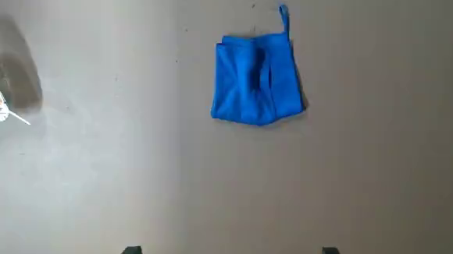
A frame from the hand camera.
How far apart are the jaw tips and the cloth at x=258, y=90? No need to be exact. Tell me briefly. 0.40 metres in a straight line.
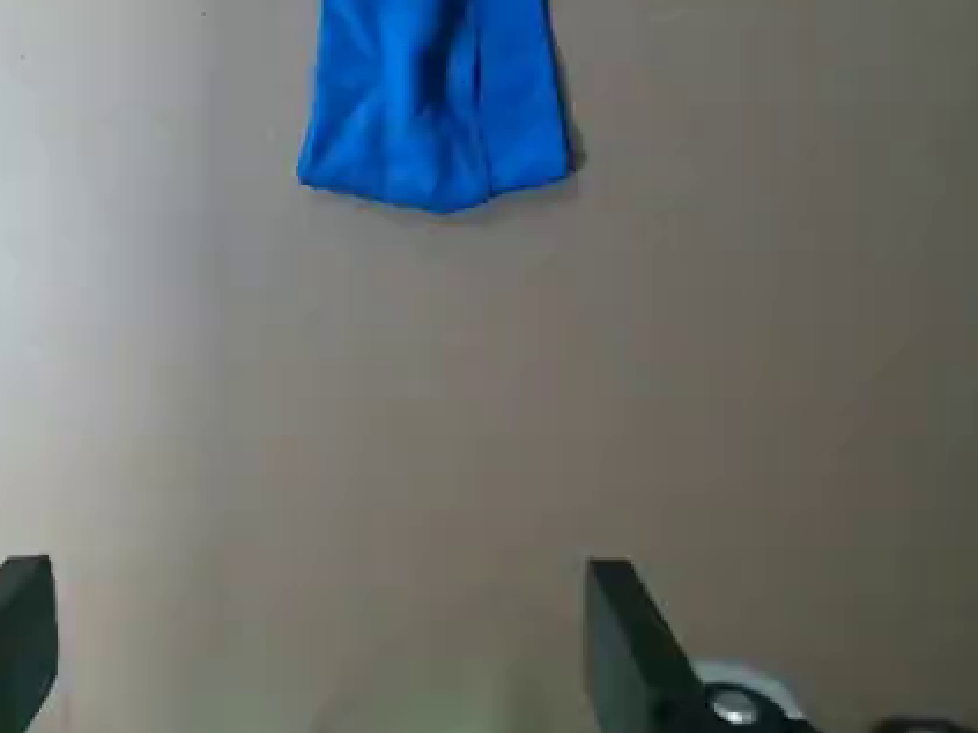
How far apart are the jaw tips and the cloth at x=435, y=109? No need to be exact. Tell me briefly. 0.40 metres in a straight line.
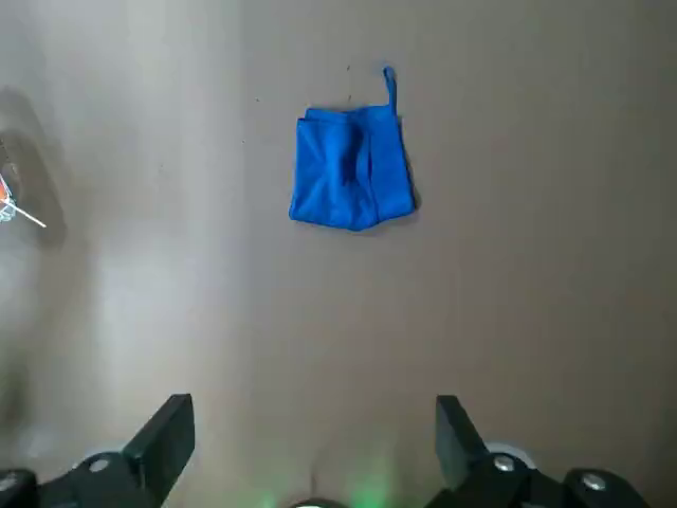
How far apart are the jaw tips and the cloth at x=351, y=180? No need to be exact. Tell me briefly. 0.41 metres in a straight line.
